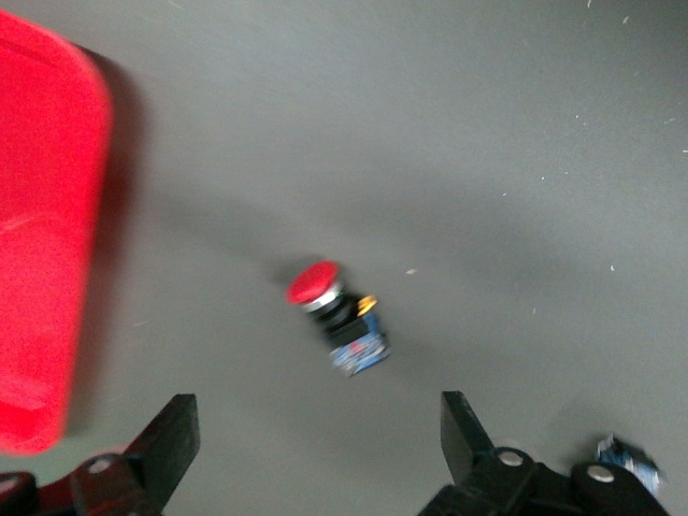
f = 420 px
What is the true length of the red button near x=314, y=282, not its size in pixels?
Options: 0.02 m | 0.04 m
0.04 m
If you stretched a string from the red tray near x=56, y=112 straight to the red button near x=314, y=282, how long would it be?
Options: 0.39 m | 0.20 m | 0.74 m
0.20 m
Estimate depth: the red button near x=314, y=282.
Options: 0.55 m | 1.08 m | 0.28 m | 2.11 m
0.28 m
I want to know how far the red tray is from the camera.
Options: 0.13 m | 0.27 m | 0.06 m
0.27 m
